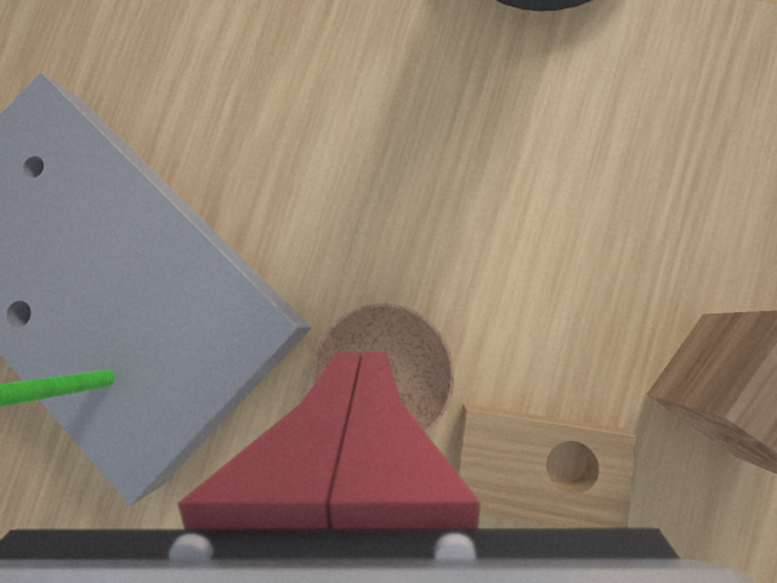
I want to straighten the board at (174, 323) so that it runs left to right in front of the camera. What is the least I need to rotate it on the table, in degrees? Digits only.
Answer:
43
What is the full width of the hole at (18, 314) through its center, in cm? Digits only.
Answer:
1
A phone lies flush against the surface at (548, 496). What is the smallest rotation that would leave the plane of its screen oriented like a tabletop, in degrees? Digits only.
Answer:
0
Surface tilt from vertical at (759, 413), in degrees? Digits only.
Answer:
90
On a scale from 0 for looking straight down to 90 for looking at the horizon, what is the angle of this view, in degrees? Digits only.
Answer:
7
